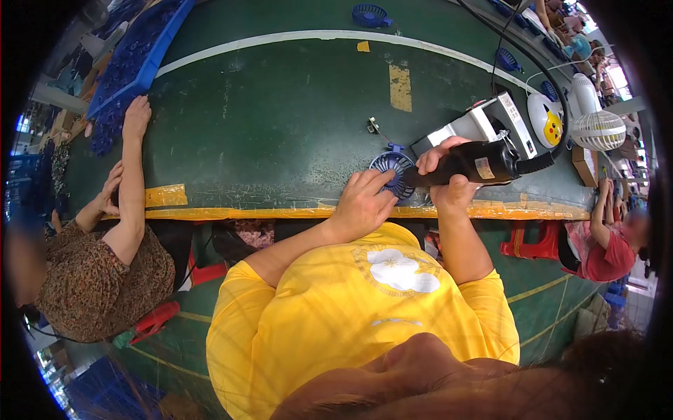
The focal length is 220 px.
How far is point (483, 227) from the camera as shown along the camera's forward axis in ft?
3.63

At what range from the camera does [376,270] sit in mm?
275

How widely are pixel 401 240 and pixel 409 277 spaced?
183mm

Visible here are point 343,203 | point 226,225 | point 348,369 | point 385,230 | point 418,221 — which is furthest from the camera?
point 226,225

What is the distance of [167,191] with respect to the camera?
36.3 centimetres

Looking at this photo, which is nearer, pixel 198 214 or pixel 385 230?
pixel 198 214

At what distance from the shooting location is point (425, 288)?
25.5 cm

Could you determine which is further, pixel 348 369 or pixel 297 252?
pixel 297 252

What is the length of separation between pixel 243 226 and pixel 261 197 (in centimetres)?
55.3

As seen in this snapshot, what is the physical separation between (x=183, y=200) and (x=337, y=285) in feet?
1.17

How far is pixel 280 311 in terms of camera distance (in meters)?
0.23

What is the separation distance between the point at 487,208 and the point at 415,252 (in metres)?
0.24

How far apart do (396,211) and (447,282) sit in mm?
172

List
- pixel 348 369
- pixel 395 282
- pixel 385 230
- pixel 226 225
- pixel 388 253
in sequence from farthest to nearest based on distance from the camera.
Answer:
pixel 226 225, pixel 385 230, pixel 388 253, pixel 395 282, pixel 348 369

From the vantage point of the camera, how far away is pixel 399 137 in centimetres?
37.5

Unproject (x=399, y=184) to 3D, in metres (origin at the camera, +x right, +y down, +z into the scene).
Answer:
(0.119, -0.069, 0.383)

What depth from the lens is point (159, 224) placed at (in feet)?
2.08

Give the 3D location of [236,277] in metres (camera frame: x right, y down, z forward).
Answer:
(-0.168, 0.095, 0.333)

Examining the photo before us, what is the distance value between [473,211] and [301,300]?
383 mm

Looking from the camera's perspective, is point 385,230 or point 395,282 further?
point 385,230

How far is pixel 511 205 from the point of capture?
0.38 meters

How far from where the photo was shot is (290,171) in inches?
14.90

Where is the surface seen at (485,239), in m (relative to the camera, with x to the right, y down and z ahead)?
(0.972, 0.109, 1.133)
